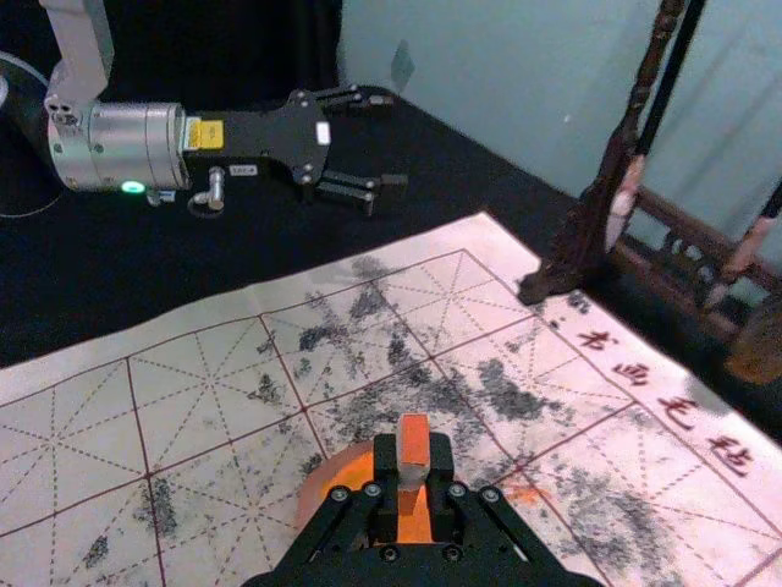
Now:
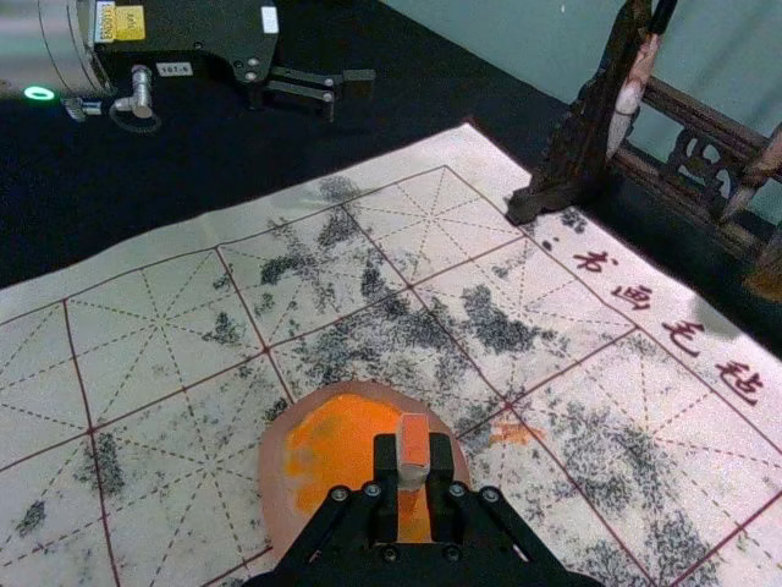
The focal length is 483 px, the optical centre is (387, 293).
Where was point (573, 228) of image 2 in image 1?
[578, 309]
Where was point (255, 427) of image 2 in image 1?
[293, 479]
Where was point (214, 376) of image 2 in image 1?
[257, 431]
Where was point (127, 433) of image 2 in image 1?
[180, 479]
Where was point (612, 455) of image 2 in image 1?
[613, 518]
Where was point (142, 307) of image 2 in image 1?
[195, 367]
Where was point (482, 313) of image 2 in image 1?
[495, 384]
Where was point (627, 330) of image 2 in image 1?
[626, 404]
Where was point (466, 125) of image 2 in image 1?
[481, 214]
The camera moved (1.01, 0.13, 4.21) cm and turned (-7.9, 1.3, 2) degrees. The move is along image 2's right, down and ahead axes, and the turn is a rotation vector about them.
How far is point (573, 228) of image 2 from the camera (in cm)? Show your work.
Same point in image 1: (578, 309)
Lens distortion: small
Corrected for the turn = (578, 309) rotated by (7.9, -1.3, -2) degrees = (566, 236)
Disparity in y = 236 - 228 = 8 px, too small to triangulate
Estimated depth ~ 34.5 cm
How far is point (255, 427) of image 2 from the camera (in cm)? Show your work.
Same point in image 1: (293, 479)
Lens distortion: small
Corrected for the turn = (293, 479) rotated by (7.9, -1.3, -2) degrees = (291, 410)
Disparity in x = 291 - 255 = 36 px
Pixels from centre = 291 - 387 = -96 px
Depth = (focal length * move right - pixels from centre * move ahead) / disparity = (483 * 1.01 - (-96) * 4.21) / 36 = (487.83 - (-404.16)) / 36 = 891.99 / 36 = 24.8 cm
